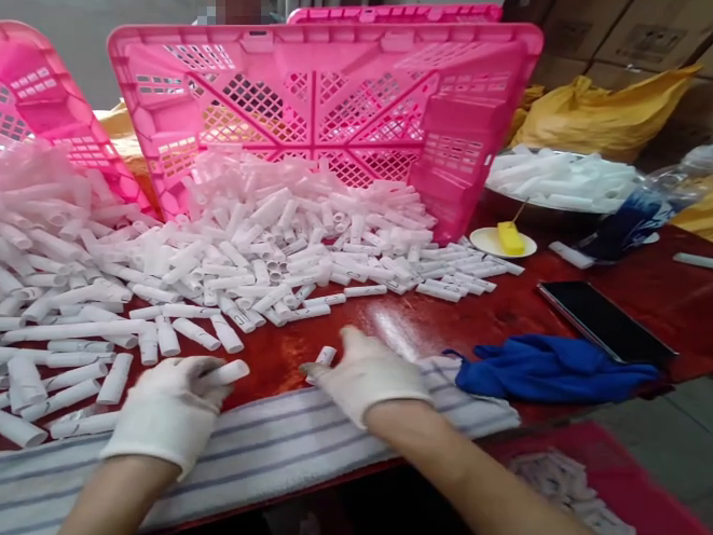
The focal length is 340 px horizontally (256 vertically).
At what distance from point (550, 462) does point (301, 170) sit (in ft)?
3.767

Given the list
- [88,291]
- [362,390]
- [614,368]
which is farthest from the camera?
[614,368]

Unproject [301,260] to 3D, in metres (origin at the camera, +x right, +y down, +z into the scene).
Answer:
(-0.083, -0.013, 0.492)

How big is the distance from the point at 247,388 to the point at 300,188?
1.403ft

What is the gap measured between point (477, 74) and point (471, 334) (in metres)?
0.471

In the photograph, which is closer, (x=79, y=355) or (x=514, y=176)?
(x=79, y=355)

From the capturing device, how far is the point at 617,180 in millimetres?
680

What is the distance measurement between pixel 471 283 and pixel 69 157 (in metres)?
0.694

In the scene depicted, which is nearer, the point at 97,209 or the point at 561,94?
the point at 97,209

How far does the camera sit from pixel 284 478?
0.902 ft

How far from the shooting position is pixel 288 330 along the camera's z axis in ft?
1.406

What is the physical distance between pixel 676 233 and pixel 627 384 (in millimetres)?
512

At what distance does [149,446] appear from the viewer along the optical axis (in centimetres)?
20.5

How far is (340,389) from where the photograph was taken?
302 mm

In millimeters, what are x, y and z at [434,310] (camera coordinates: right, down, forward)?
(104, 81, 492)

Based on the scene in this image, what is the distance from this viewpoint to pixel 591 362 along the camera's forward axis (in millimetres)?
429

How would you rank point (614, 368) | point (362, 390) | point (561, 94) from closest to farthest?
point (362, 390), point (614, 368), point (561, 94)

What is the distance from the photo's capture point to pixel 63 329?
342 millimetres

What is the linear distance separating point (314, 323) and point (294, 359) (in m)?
0.069

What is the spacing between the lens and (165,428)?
0.218 m

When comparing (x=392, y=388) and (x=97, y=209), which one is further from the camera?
(x=97, y=209)

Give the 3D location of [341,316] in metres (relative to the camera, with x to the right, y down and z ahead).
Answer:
(-0.023, 0.088, 0.456)

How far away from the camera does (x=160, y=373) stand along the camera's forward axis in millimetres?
263
